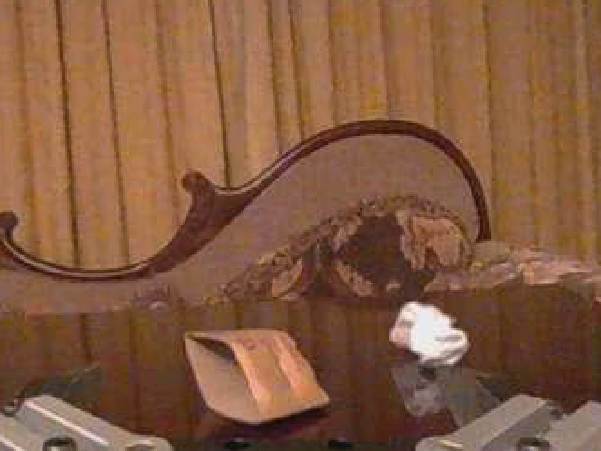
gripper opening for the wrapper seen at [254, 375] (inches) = 3.2
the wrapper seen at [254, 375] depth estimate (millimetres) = 436
